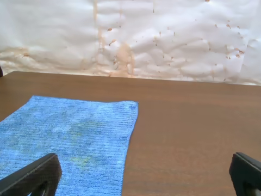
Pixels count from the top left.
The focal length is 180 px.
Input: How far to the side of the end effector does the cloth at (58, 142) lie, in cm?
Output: Left by 17.3 cm.
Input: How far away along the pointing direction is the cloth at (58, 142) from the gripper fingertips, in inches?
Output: Approximately 7.2 in.
